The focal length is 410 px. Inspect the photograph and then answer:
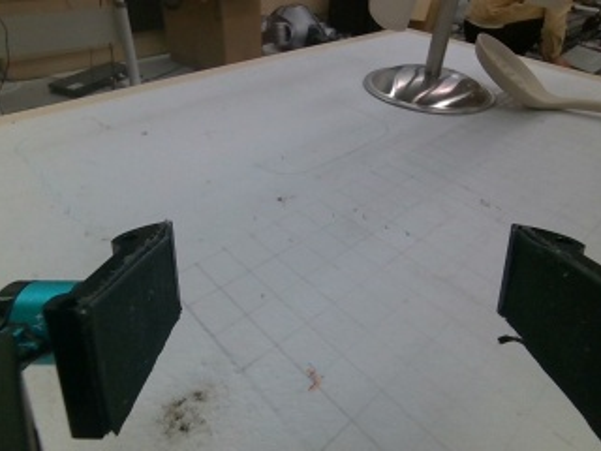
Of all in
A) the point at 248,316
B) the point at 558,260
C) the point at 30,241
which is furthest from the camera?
the point at 30,241

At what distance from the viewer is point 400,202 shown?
0.288 m

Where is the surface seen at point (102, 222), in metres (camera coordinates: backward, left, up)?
(-0.258, 0.126, 0.002)

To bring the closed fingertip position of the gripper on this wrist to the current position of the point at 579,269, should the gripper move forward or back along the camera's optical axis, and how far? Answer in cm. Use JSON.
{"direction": "back", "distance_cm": 4.0}

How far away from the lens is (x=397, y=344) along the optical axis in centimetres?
19.5

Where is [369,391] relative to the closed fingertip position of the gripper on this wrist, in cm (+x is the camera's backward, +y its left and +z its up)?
(-6.2, -2.0, -6.4)

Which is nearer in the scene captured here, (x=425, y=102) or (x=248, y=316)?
(x=248, y=316)

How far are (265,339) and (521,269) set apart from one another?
0.426 feet

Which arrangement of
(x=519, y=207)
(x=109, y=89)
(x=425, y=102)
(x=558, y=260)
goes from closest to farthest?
(x=558, y=260) → (x=519, y=207) → (x=425, y=102) → (x=109, y=89)

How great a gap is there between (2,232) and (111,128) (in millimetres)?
147

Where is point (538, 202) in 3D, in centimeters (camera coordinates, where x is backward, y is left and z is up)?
(-29.6, -17.3, 1.7)

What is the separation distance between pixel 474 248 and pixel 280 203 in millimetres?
128

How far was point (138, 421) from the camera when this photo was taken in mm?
161

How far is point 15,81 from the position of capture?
6.923 ft

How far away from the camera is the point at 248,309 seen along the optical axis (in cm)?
20.9

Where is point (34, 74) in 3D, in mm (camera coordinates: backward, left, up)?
(-2073, 1368, 777)

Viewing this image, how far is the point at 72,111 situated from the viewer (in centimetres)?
38.7

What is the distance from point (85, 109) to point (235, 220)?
0.770ft

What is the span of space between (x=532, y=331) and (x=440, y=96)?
39.5 cm

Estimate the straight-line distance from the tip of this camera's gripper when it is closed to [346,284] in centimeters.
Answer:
11.5

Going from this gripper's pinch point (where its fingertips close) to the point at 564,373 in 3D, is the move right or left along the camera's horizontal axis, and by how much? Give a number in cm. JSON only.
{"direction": "right", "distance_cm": 4.1}

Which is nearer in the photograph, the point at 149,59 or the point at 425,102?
the point at 425,102

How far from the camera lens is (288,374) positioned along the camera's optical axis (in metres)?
0.180

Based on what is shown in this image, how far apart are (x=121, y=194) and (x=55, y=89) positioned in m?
2.179

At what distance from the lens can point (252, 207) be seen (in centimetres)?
27.6

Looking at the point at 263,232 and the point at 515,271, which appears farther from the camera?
the point at 263,232

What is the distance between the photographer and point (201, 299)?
0.212 meters
